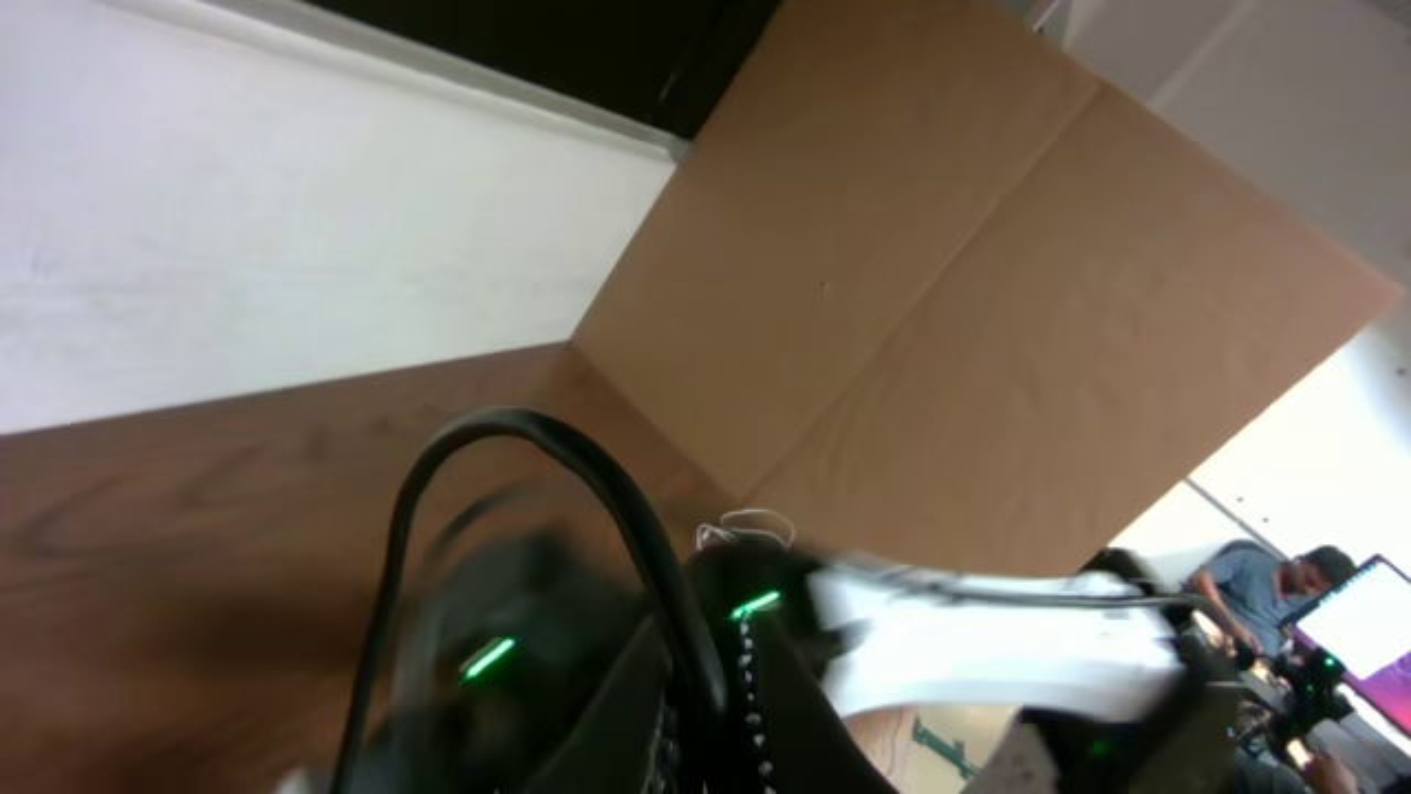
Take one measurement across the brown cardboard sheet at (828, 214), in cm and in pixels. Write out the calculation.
True size ≈ 39.8 cm
Endpoints: (712, 117), (921, 293)
Size in pixels = √((921 - 712)² + (293 - 117)²) = 273 px
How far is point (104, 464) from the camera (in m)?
0.584
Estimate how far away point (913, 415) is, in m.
1.021
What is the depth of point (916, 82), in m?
0.924
